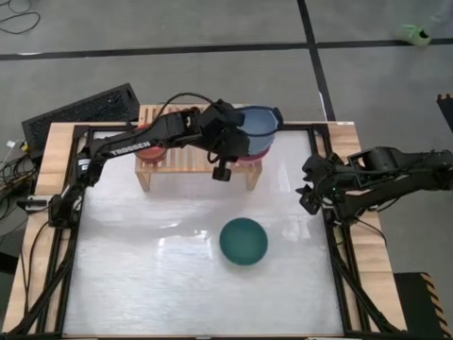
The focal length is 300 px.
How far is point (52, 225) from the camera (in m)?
0.93
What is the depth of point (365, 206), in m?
0.87
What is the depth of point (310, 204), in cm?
74.0
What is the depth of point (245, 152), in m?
0.73
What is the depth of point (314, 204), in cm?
74.6
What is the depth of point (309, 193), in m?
0.75
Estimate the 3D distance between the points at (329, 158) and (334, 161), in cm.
1.4
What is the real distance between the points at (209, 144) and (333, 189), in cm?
29.3
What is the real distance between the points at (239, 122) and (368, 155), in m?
0.30
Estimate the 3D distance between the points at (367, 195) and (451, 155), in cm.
23.4
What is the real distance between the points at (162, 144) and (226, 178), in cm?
19.0
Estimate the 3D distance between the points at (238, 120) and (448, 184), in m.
0.52
